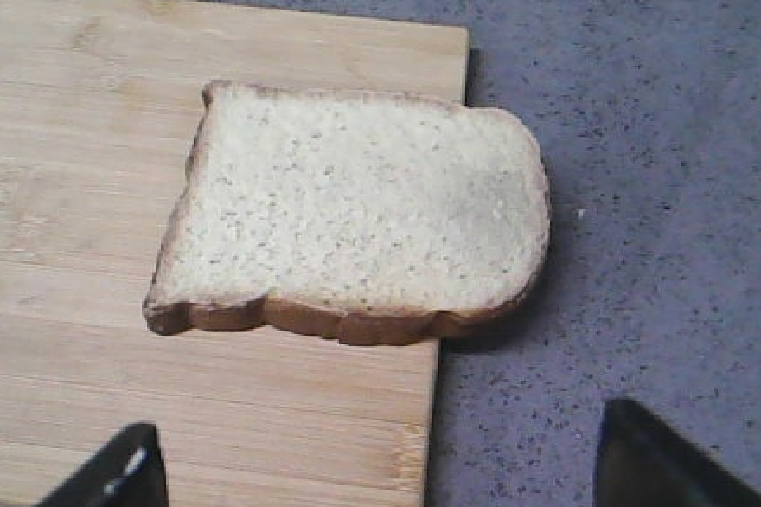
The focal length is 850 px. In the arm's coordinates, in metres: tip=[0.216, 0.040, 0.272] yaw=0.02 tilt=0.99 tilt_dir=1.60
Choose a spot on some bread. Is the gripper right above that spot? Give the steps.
Bread: pixel (357, 211)
Going straight down, the gripper lands: below the picture
Offset right in the picture ≈ -0.012 m
Offset up in the picture ≈ 0.150 m
Picture right, in the arm's axes = (cos(yaw), sin(yaw)) = (cos(0.02), sin(0.02)) = (1.000, 0.020)
Picture up, in the arm's axes = (-sin(yaw), cos(yaw)) = (-0.020, 1.000)
Move = offset right · picture right + offset up · picture up = -0.012 · (1.000, 0.020) + 0.150 · (-0.020, 1.000) = (-0.015, 0.150) m
New position = tip + move = (0.216, 0.040) + (-0.015, 0.150) = (0.201, 0.190) m
Distance to move = √((-0.015)² + 0.150²) = 0.151 m
Lined up (within 0.02 m)? 0.151 ≥ 0.02, so no
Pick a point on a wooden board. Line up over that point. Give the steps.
Wooden board: pixel (33, 246)
Going straight down, the gripper lands: below the picture
Offset right in the picture ≈ -0.136 m
Offset up in the picture ≈ 0.149 m
Picture right, in the arm's axes = (cos(yaw), sin(yaw)) = (cos(0.02), sin(0.02)) = (1.000, 0.020)
Picture up, in the arm's axes = (-sin(yaw), cos(yaw)) = (-0.020, 1.000)
Move = offset right · picture right + offset up · picture up = -0.136 · (1.000, 0.020) + 0.149 · (-0.020, 1.000) = (-0.139, 0.146) m
New position = tip + move = (0.216, 0.040) + (-0.139, 0.146) = (0.077, 0.186) m
Distance to move = √((-0.139)² + 0.146²) = 0.202 m
Already lined up (within 0.02 m)? 0.202 ≥ 0.02, so no
